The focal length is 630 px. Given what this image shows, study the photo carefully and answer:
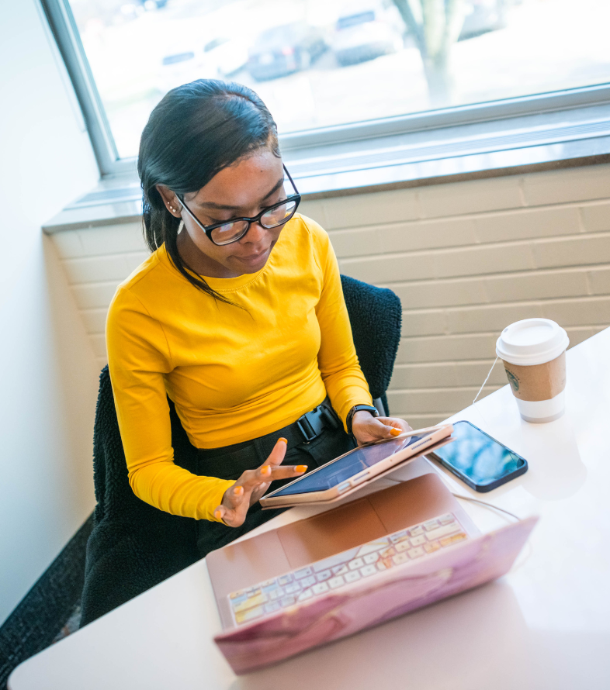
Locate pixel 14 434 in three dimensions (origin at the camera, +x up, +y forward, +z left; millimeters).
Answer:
(-244, 1725, 793)

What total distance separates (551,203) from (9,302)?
1.45 meters

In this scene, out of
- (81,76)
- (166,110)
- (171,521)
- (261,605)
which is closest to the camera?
(261,605)

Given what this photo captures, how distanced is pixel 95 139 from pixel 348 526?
1771 millimetres

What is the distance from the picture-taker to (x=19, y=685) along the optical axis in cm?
73

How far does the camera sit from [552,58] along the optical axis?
1.81 metres

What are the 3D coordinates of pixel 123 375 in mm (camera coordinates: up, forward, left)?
(-52, 1080, 310)

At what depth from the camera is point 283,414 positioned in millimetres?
1229

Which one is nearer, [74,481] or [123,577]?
[123,577]

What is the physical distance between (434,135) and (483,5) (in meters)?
0.37

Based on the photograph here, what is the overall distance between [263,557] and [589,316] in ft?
4.08

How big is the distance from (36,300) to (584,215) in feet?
4.94

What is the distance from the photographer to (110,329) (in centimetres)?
108

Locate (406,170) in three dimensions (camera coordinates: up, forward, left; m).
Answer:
(0.46, 1.67, -0.27)

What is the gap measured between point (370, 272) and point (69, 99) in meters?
1.13

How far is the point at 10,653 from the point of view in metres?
1.65

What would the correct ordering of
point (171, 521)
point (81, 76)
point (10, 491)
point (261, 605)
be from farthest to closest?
point (81, 76), point (10, 491), point (171, 521), point (261, 605)

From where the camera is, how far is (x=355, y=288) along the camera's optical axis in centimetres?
139

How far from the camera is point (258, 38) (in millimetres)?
1940

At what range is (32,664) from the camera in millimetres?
751

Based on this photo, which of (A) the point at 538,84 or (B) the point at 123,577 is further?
(A) the point at 538,84

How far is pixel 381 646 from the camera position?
675 mm
